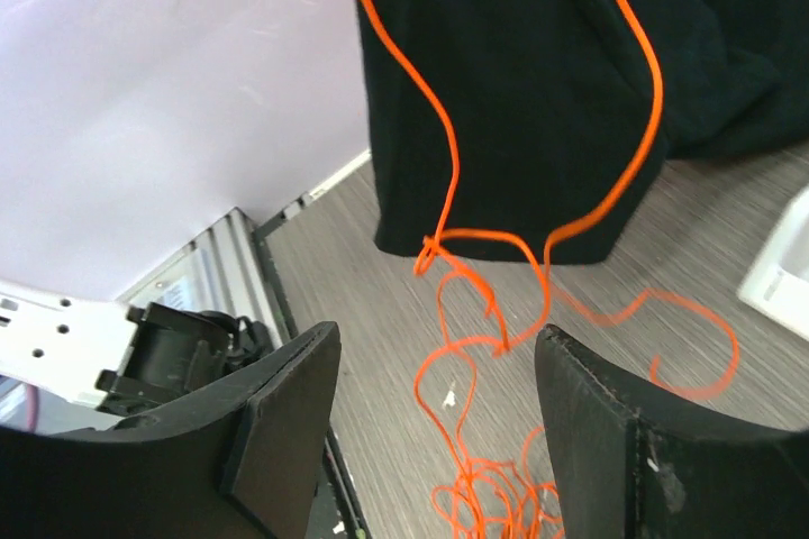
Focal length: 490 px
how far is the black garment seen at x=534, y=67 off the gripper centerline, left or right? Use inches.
right by 1.7 in
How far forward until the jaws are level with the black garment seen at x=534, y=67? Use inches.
5.1 in
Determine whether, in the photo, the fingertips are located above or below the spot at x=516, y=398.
above
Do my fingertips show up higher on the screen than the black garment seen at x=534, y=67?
no
